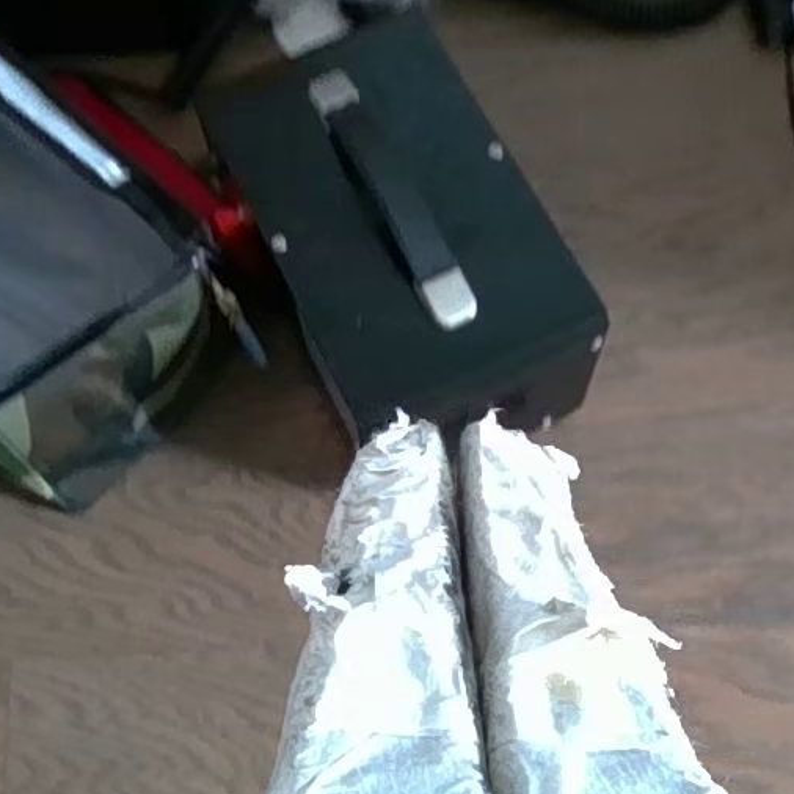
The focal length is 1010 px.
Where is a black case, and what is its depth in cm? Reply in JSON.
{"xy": [369, 165], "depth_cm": 62.1}
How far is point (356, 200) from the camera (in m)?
0.635
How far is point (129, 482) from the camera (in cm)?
74.3
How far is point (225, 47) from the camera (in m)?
0.848
